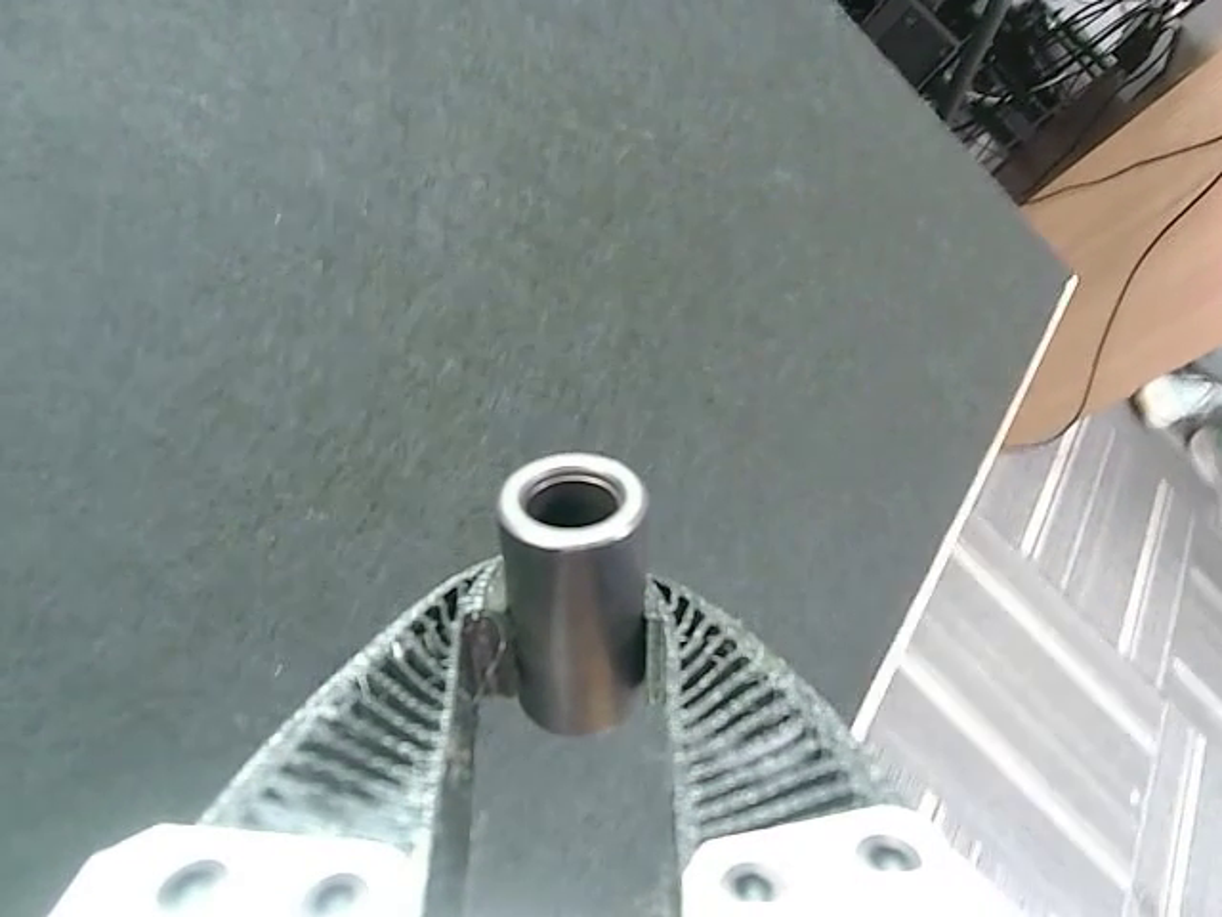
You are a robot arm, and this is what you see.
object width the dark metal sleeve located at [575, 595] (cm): 2
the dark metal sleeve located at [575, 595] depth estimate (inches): 4
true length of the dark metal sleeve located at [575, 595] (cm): 4
